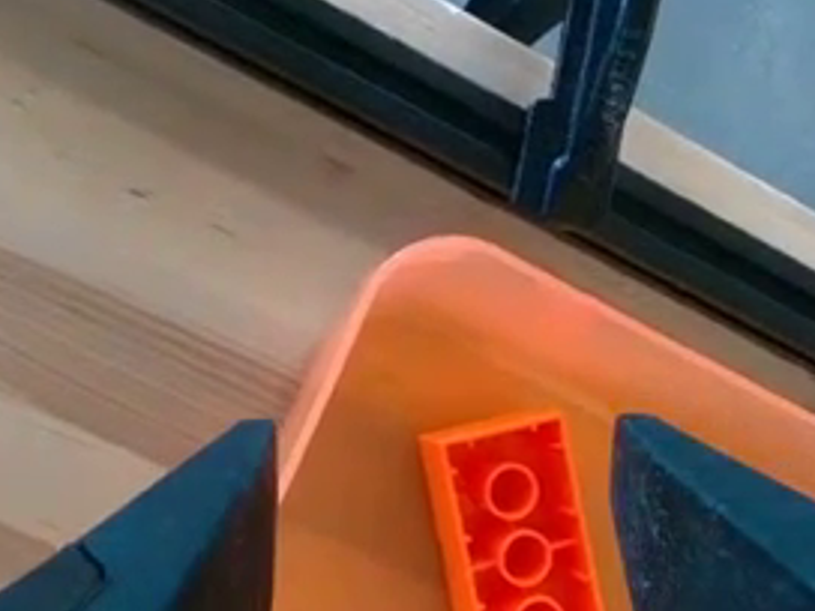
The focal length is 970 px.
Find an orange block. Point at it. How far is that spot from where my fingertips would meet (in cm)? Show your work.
Where the fingertips would meet: at (457, 452), depth ≈ 10.9 cm
Orange block: at (513, 540), depth ≈ 23.7 cm
Ahead = object depth - fingertip depth = 23.7 - 10.9 = 12.8 cm
Right of the fingertips ≈ 2.6 cm
Down from the fingertips ≈ 4.3 cm
Total distance = sqrt(ahead^2 + right^2 + down^2) = sqrt(12.8^2 + 2.6^2 + 4.3^2) = 13.8 cm
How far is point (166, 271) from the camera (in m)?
0.242
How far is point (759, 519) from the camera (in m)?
0.078
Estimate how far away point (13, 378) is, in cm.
23.2
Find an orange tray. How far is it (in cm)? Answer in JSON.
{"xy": [474, 342], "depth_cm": 25.3}
